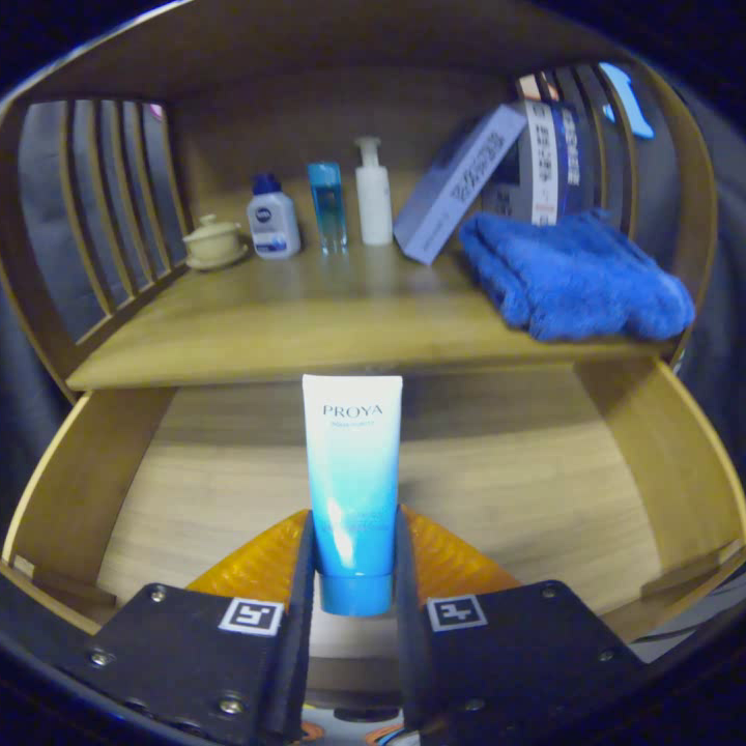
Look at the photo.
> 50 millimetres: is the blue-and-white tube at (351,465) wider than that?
No.
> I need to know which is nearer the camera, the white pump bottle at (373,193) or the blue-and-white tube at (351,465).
The blue-and-white tube.
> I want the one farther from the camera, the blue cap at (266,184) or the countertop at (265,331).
The blue cap.
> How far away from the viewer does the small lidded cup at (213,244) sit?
37.5 centimetres.
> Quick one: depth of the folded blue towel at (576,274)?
18.0 centimetres.
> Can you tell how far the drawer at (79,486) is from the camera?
20.6 centimetres.
